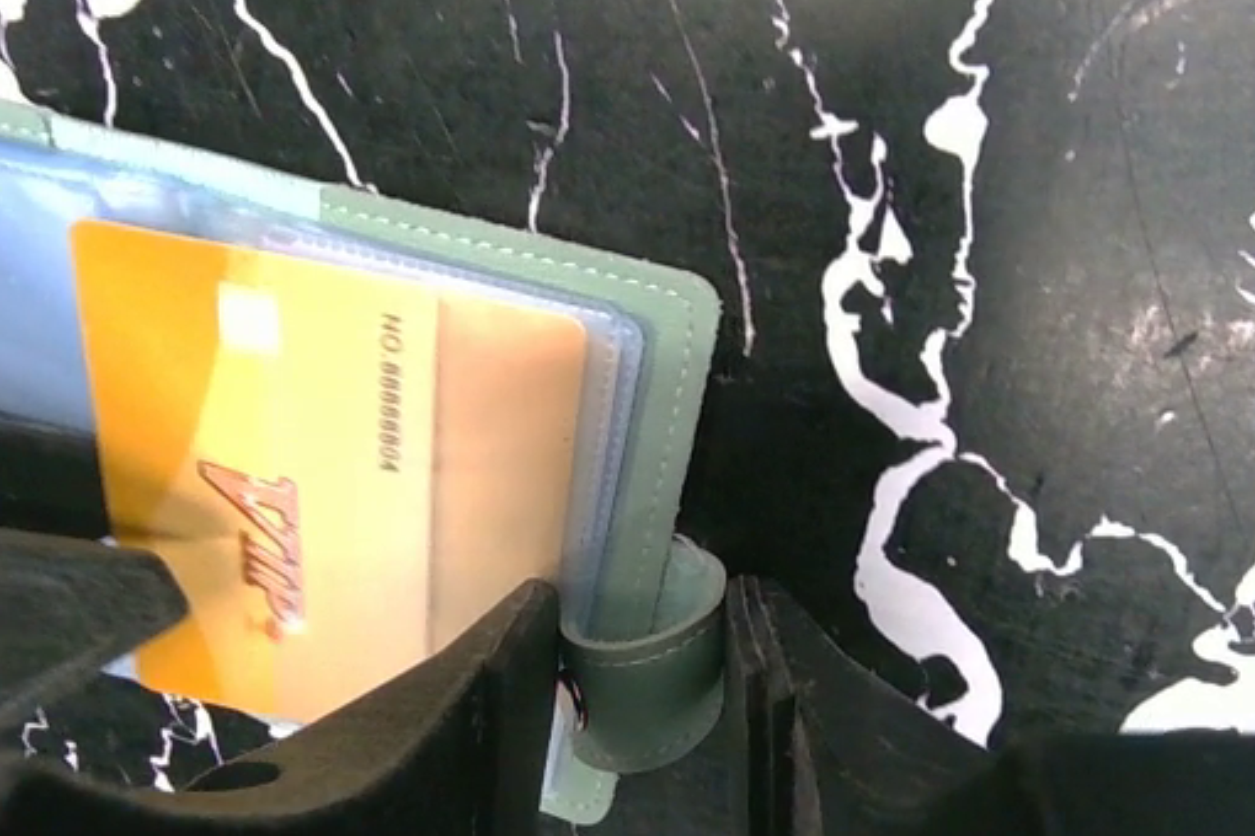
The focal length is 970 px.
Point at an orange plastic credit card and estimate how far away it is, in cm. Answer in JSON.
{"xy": [333, 441], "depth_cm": 14.2}
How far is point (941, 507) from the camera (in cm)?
13.9
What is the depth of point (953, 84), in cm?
11.5
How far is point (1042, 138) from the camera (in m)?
0.116
